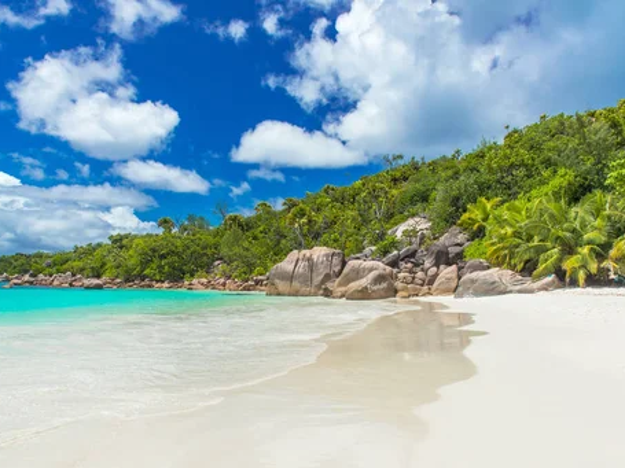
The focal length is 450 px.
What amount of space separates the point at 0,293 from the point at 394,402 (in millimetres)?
53836

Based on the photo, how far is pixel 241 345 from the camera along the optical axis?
9548mm

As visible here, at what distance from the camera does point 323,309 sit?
19.8 meters

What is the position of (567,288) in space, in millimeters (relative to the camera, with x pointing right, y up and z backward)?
(11261, -2432, -20206)

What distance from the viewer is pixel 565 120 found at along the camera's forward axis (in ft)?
147

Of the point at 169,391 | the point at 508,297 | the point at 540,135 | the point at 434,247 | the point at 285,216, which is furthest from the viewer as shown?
the point at 285,216

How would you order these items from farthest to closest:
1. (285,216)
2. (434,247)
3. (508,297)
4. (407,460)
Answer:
1. (285,216)
2. (434,247)
3. (508,297)
4. (407,460)

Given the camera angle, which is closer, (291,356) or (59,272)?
(291,356)

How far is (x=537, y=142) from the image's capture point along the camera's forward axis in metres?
42.2

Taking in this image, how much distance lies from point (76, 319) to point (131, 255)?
48401 millimetres

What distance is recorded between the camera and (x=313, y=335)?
1095cm

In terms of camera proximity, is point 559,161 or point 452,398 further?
point 559,161

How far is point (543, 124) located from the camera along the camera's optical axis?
4752cm

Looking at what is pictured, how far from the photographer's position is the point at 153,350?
8916 millimetres

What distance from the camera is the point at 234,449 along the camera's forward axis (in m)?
3.57

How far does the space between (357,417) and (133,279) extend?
6305 cm

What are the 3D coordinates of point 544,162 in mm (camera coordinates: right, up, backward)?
(18982, 5849, -37405)

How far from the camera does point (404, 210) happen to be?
52.0 metres

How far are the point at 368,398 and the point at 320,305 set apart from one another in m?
17.8

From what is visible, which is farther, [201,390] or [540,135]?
[540,135]

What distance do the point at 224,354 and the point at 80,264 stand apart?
73.8 metres

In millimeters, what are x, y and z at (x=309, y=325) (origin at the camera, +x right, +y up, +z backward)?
(-93, -2724, -13173)

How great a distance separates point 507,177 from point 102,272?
59.2 metres
